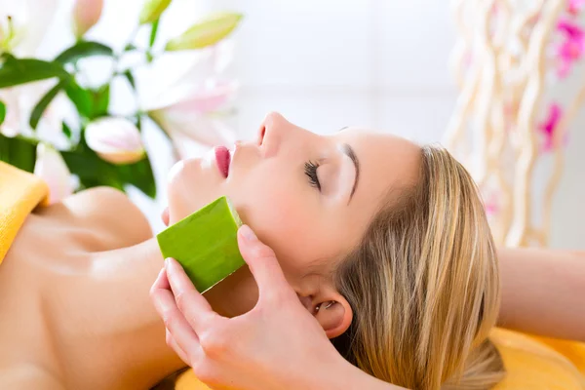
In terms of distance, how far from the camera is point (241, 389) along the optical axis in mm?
911

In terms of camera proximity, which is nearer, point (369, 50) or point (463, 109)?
point (463, 109)

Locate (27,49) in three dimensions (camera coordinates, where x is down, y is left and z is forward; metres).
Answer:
(-0.28, 0.50, 1.30)

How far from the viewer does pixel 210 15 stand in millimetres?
1393

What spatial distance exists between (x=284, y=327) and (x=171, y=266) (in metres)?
0.19

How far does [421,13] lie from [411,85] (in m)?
0.26

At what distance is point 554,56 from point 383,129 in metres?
0.66

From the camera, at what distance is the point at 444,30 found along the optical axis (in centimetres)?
255

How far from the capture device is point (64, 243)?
1.23 metres

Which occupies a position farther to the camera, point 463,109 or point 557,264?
point 463,109

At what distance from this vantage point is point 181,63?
1.55 metres

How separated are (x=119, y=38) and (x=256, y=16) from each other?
512mm

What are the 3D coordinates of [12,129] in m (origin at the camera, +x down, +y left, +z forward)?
(-0.13, 0.53, 1.32)

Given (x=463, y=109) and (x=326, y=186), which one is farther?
(x=463, y=109)

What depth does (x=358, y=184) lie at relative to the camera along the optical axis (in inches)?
41.4

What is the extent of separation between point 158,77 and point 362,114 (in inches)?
30.5

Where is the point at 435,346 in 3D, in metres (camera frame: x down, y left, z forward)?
(0.23, -0.21, 1.03)

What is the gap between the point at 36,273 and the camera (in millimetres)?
1114

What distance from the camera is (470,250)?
41.2 inches

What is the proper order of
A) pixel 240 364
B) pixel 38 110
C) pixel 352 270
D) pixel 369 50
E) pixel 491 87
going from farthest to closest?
pixel 369 50
pixel 491 87
pixel 38 110
pixel 352 270
pixel 240 364

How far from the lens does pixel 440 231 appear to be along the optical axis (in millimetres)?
1044

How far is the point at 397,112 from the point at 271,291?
178 centimetres

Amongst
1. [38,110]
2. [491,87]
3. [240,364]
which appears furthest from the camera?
[491,87]
